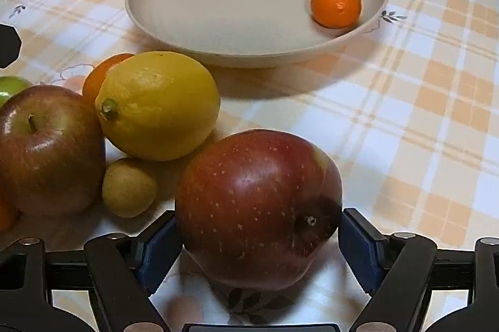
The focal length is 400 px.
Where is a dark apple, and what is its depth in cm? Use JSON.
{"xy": [259, 197], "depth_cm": 11.4}
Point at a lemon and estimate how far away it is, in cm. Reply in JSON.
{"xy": [156, 104], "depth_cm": 16.5}
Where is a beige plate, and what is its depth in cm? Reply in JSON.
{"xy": [247, 18], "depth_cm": 28.0}
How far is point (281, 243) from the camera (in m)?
0.114
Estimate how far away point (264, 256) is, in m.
0.113
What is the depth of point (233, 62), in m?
0.221
